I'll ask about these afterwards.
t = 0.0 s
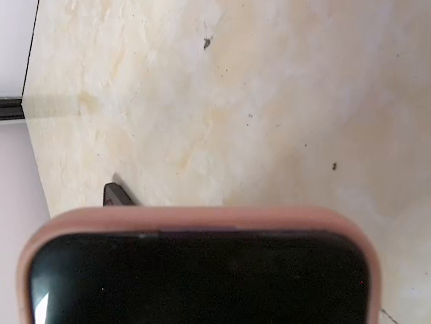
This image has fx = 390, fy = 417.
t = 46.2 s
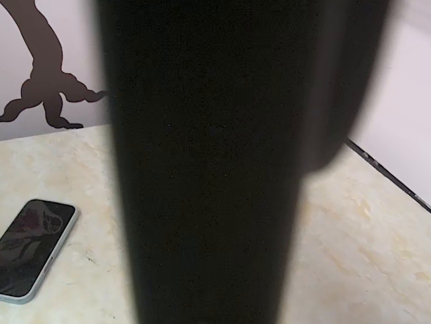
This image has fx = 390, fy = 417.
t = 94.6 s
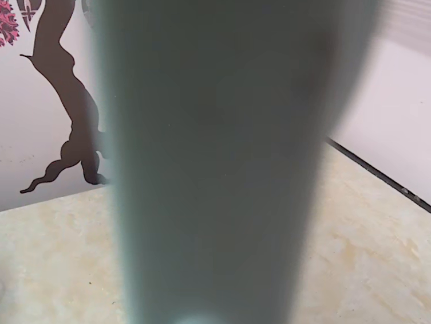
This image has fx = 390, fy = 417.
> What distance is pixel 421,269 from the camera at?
55.2 cm.
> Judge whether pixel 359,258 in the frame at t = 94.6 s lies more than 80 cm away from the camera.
No.
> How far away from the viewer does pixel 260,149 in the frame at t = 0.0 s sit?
22.9 cm.
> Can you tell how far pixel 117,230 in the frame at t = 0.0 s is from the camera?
7.1 cm.
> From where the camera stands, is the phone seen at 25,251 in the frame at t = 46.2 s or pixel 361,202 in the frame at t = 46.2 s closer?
The phone seen at 25,251 in the frame at t = 46.2 s.
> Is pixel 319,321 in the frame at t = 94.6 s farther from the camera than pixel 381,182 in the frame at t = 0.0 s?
Yes.
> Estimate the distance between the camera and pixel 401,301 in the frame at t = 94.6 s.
50.2 cm.
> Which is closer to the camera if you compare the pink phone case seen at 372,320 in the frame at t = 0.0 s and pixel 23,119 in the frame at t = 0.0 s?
The pink phone case seen at 372,320 in the frame at t = 0.0 s.
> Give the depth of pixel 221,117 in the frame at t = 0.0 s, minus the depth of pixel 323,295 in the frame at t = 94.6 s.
-25.1 cm.
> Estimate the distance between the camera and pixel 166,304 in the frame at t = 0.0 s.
7.3 cm.
